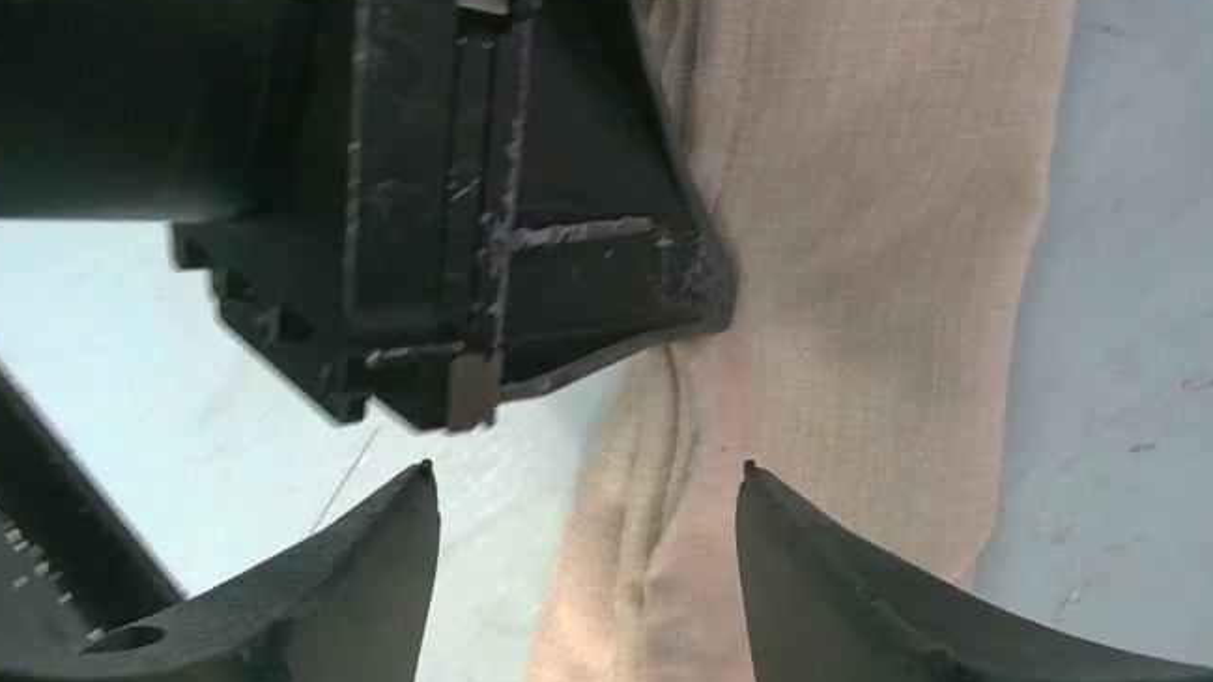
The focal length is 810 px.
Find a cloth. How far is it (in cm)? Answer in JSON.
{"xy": [864, 56], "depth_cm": 15.8}
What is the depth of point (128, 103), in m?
0.075
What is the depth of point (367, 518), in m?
0.115
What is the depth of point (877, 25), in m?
0.157
